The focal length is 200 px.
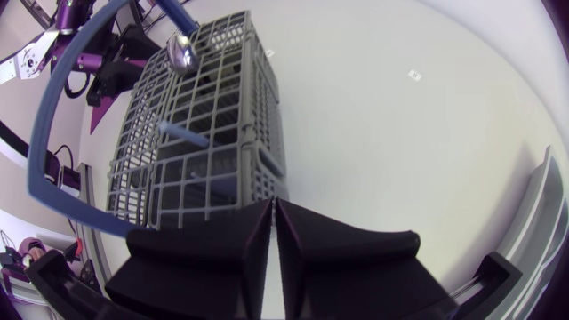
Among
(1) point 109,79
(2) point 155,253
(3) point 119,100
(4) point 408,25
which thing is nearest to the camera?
(2) point 155,253

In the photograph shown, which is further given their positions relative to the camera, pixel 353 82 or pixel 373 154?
pixel 353 82

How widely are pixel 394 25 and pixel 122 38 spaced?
1.483ft

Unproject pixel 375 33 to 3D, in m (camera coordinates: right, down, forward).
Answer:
(0.168, -0.197, 0.271)

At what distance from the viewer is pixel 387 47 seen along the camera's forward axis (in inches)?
9.96

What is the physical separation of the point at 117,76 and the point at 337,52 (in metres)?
0.311

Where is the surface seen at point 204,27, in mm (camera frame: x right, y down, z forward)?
(-81, -138, 188)

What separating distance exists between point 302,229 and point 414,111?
230mm

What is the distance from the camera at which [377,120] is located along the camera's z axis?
0.711 feet

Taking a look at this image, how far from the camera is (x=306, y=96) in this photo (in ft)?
0.845

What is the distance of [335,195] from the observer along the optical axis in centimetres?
20.0

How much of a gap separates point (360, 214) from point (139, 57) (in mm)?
378

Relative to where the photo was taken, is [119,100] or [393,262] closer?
[393,262]

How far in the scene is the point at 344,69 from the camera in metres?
0.258

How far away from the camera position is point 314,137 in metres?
0.232

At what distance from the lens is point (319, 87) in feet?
0.844

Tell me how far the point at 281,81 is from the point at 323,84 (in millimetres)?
61

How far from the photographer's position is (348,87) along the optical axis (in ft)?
0.804

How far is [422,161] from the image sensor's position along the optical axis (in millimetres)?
182

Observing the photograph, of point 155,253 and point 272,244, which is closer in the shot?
point 155,253

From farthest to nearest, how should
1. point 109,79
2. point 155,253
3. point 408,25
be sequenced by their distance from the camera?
point 408,25 > point 109,79 > point 155,253

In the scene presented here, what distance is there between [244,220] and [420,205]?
0.193 metres

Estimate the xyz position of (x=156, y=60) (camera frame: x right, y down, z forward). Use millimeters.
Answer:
(-142, -107, 192)
